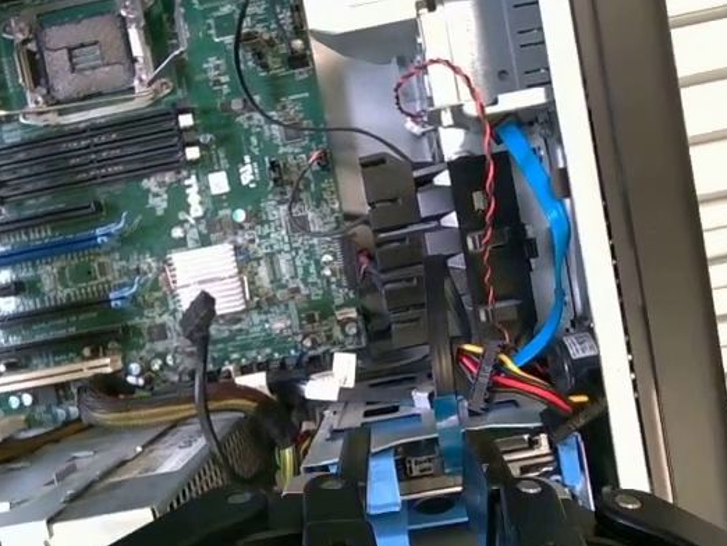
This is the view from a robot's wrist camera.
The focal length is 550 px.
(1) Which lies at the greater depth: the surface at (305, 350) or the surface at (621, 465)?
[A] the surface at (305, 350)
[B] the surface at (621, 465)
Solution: A
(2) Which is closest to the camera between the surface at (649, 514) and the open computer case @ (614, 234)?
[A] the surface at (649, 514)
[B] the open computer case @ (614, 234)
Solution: A
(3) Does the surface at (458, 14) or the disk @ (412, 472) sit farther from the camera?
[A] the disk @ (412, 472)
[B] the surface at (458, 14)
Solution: B
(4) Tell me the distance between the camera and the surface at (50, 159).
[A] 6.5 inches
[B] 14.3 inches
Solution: B
